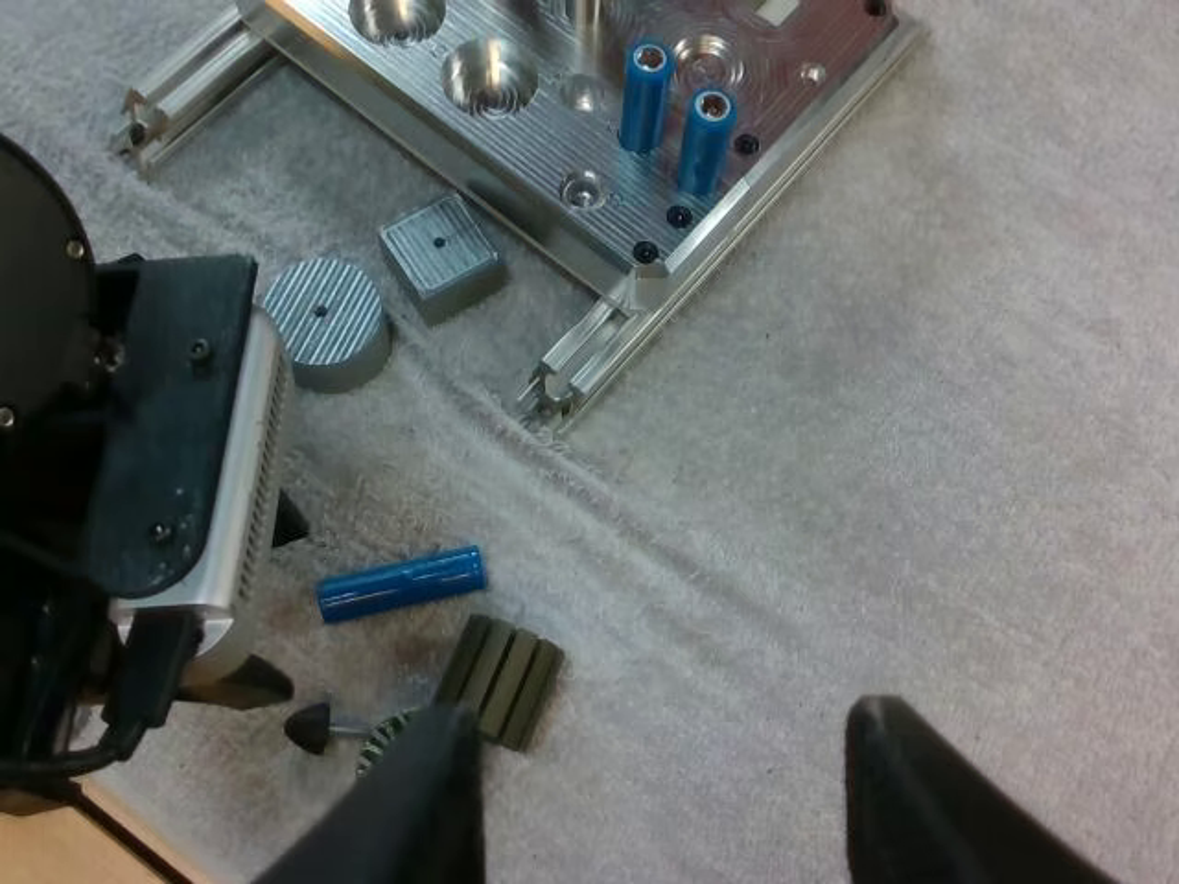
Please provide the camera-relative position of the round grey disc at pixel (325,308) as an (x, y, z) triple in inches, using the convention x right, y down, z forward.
-4.6, -2.5, 18.4
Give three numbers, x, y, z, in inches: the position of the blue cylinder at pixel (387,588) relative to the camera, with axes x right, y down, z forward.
-3.4, 2.0, 17.4
